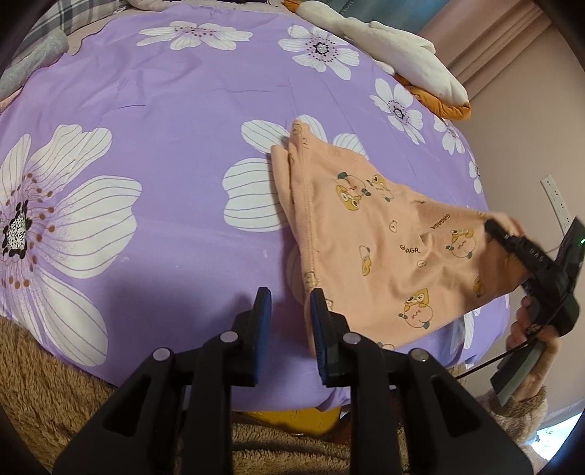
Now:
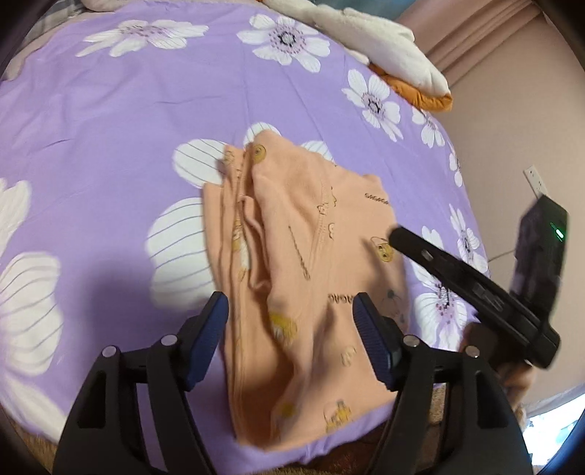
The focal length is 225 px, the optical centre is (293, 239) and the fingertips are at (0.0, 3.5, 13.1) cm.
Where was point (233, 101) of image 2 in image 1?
[281, 96]
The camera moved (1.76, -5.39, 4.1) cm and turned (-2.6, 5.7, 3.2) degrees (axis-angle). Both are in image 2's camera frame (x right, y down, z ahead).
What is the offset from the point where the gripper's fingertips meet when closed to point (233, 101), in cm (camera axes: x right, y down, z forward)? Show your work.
Same point in image 1: (281, 96)
Lens distortion: too large to triangulate
Depth ≈ 23.0 cm
Right of the camera ≈ -7.3 cm
Down from the camera ≈ -16.8 cm
From the fingertips = (right, down, depth) - fingertips = (-7.3, -16.8, 23.0) - (0.0, 3.5, 13.1) = (-7.3, -20.3, 9.9) cm
If I closed now, would that point be between the fingertips? no
